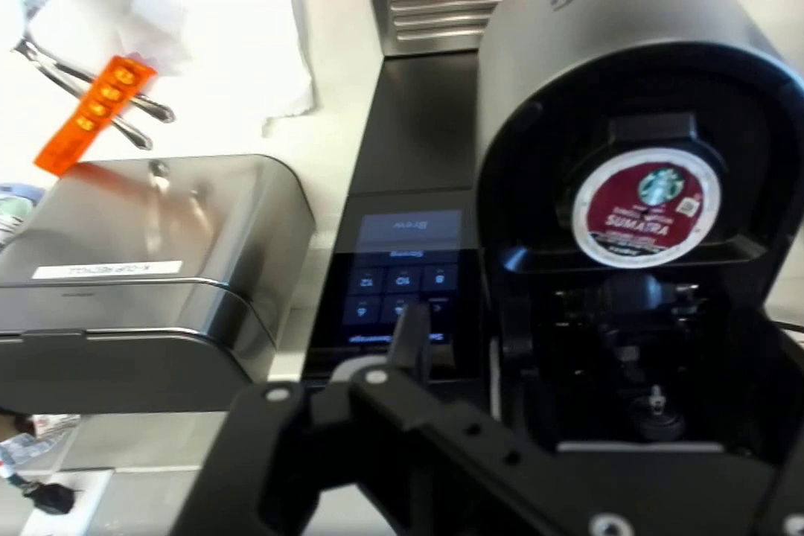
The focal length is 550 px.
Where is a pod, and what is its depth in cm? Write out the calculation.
Location: (645, 208)
Edges: (571, 207), (720, 207)
Size in pixels = 720 − 571 = 149 px
Real size ≈ 5.1 cm
Depth = focal length × real size / size in pixels = 550 × 5.1 / 149 = 18.8 cm
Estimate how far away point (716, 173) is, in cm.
18.0
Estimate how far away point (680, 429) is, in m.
0.19
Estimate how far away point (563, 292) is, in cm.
23.5
